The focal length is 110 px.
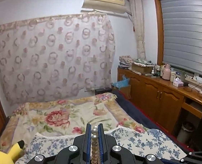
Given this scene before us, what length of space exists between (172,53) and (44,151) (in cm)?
214.9

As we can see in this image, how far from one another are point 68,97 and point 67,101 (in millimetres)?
787

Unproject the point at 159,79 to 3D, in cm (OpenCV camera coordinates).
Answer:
(91.1, -6.2, 154.4)

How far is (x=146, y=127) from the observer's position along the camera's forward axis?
0.884 metres

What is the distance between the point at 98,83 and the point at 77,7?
1598 millimetres

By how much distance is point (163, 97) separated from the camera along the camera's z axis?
4.474ft

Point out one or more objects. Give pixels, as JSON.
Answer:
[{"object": "pearl necklace", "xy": [94, 154]}]

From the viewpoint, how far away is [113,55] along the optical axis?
2.233 meters

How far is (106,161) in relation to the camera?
0.062m

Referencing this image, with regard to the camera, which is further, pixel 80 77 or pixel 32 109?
pixel 80 77

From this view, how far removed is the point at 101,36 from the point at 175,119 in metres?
1.891

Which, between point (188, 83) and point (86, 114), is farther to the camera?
point (188, 83)

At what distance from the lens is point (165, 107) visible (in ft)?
4.372

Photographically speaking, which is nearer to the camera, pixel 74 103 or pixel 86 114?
pixel 86 114

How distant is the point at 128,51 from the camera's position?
2378mm

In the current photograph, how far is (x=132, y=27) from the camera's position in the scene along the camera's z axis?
2.271 metres

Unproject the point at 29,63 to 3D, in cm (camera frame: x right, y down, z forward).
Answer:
(-123.6, -36.7, 163.3)

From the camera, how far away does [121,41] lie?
7.385 feet
